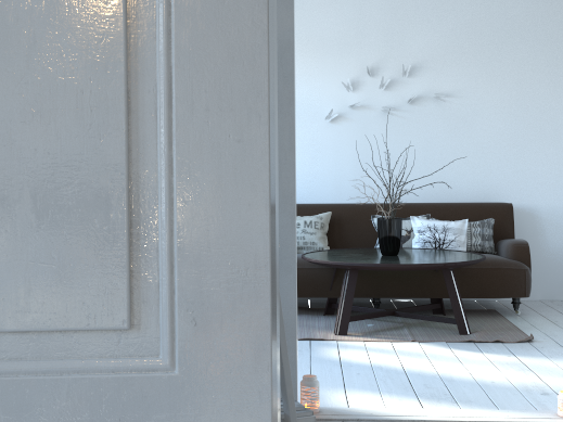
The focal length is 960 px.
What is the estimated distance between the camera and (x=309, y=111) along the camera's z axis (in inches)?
326

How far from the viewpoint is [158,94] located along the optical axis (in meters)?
1.22

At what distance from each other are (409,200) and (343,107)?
3.17 feet

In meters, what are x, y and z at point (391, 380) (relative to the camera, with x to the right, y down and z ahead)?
(0.58, 0.90, 5.22)

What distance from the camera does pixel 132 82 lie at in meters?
1.21

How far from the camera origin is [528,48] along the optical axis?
26.9ft

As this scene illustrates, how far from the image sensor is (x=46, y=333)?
1214 mm

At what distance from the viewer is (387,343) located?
6.32 meters

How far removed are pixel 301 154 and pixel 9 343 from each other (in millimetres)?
7145

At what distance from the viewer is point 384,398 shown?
482 centimetres

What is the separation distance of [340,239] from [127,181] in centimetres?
686

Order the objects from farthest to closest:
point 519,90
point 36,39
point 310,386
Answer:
1. point 519,90
2. point 310,386
3. point 36,39

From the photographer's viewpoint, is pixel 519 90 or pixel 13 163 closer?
pixel 13 163

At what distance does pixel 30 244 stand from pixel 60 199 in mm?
69

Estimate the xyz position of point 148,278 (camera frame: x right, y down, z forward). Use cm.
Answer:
(-17, 9, 123)

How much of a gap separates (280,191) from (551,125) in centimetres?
463

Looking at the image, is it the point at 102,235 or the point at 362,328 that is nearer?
the point at 102,235

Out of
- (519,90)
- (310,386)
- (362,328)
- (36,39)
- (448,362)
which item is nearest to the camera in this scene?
(36,39)

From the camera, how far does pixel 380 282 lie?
7.35 m

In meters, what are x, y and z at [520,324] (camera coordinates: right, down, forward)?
(1.69, 0.81, 7.04)

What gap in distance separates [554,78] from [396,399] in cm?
433

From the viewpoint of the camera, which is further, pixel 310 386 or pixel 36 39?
pixel 310 386

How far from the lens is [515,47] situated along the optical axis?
8221 mm
